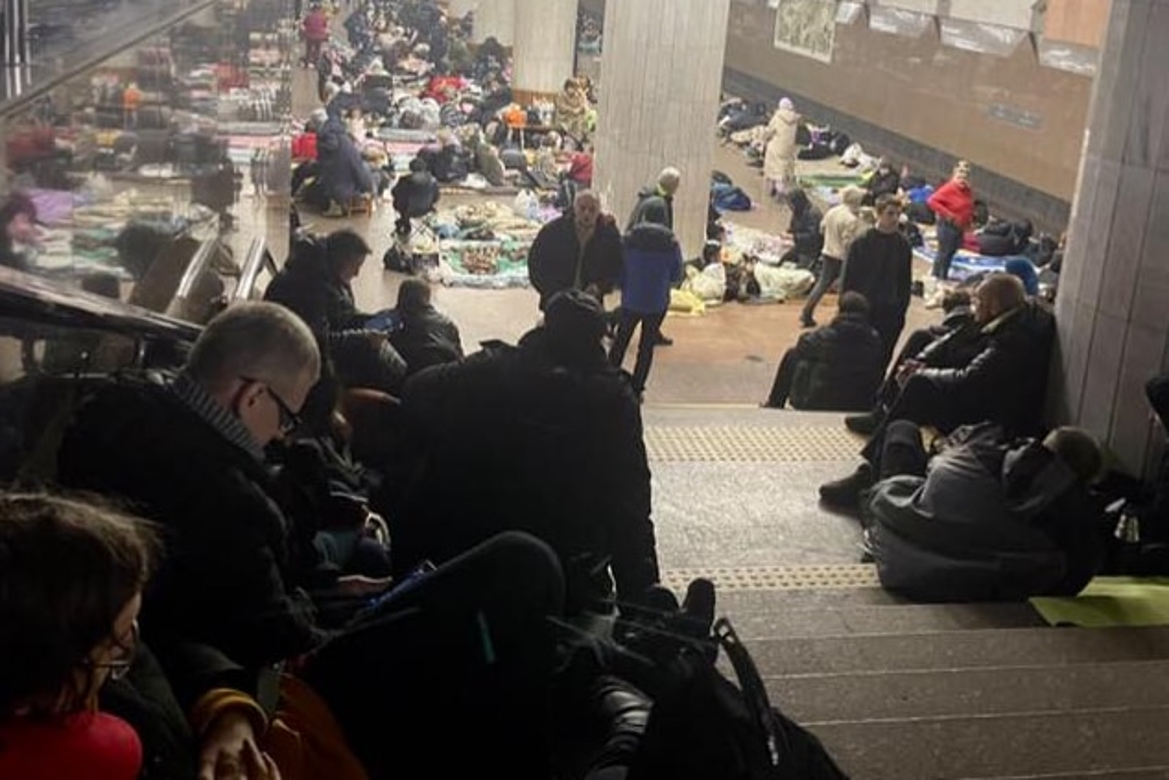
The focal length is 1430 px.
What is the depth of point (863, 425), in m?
7.75
